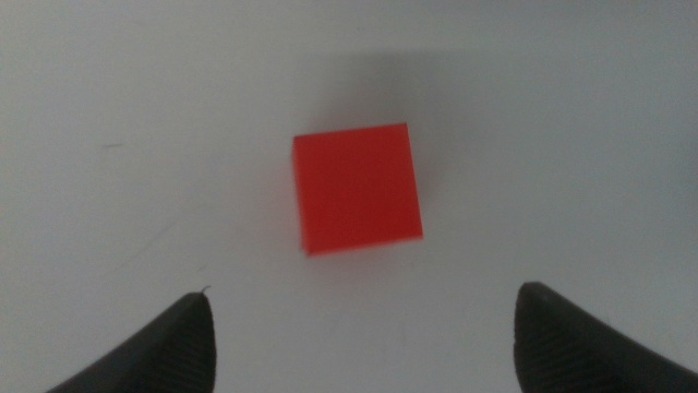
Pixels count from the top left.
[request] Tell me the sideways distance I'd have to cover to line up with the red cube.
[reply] Lining my fingers up with the red cube takes a sideways move of 0.003 m left.
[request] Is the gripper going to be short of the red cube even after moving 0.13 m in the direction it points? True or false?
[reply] false
